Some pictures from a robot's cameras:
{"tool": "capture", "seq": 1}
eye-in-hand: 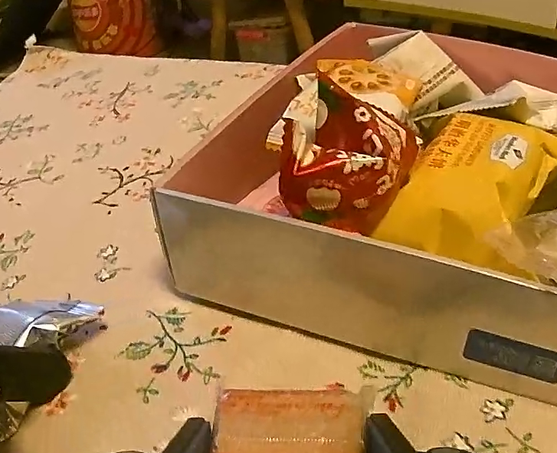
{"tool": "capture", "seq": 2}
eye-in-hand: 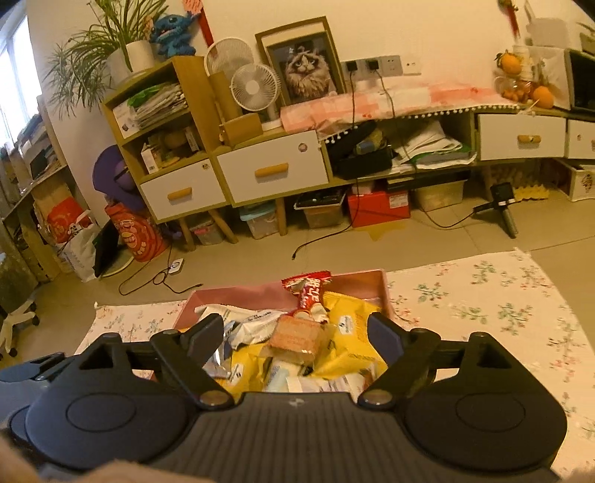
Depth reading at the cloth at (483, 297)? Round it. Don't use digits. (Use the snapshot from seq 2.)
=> Twenty-seven centimetres
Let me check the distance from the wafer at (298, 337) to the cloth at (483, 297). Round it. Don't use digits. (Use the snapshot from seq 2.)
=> Twenty-three centimetres
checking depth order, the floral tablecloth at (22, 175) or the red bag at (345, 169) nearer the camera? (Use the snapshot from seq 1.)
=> The red bag
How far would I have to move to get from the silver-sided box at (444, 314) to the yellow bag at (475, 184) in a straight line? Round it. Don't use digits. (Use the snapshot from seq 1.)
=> Five centimetres
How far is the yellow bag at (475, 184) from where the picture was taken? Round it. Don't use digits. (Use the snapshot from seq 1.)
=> Eighteen centimetres
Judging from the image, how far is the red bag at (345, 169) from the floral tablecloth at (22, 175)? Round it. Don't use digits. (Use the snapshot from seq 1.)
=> Twenty-two centimetres
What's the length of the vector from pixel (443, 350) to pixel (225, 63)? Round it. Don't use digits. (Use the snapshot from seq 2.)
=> One hundred twenty-one centimetres
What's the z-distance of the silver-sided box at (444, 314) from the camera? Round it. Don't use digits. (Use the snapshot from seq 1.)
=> Sixteen centimetres
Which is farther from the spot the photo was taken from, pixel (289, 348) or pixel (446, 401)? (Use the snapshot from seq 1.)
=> Pixel (289, 348)
